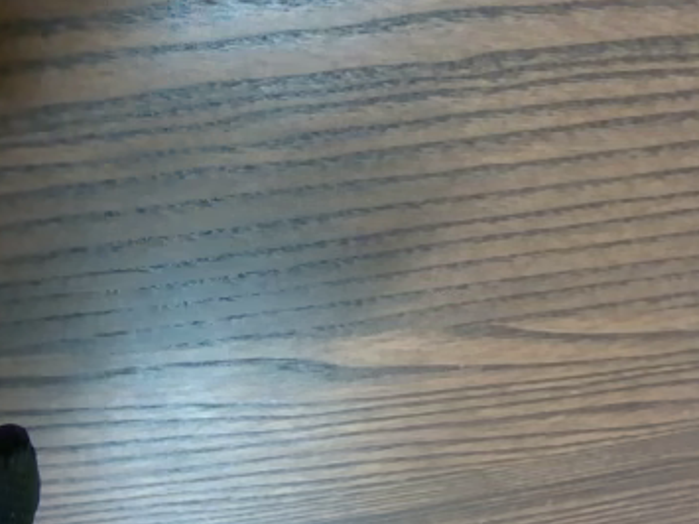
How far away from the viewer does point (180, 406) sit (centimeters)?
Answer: 17.6 cm
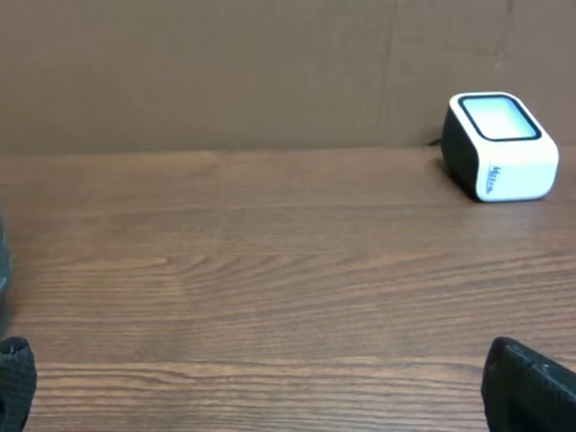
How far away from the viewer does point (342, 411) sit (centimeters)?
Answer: 27.2 cm
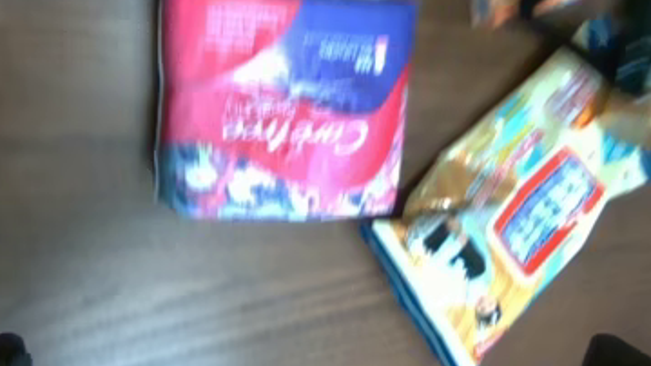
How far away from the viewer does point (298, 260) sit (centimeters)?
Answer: 38.0 cm
